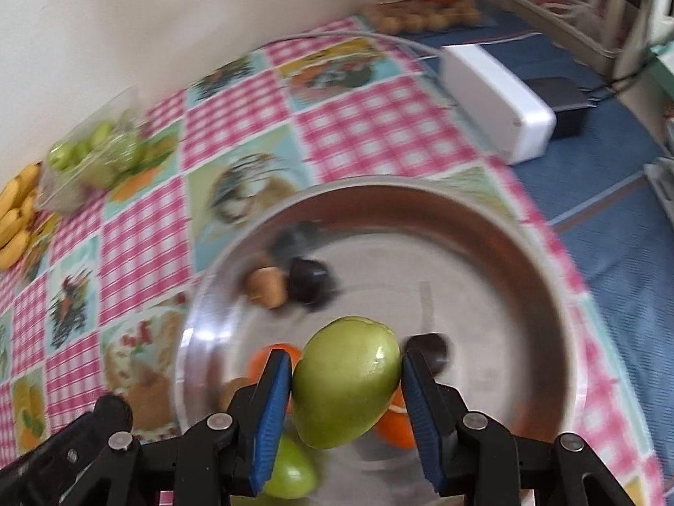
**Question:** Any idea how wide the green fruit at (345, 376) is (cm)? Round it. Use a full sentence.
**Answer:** The real-world width of the green fruit at (345, 376) is close to 4 cm.

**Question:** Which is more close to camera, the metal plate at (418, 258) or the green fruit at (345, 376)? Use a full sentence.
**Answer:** Looking at the metal plate at (418, 258) and the green fruit at (345, 376), the camera sits closer to the green fruit.

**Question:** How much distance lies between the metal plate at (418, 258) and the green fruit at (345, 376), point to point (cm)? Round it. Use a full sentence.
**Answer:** Measured point to point, the metal plate at (418, 258) and the green fruit at (345, 376) are 12 cm apart.

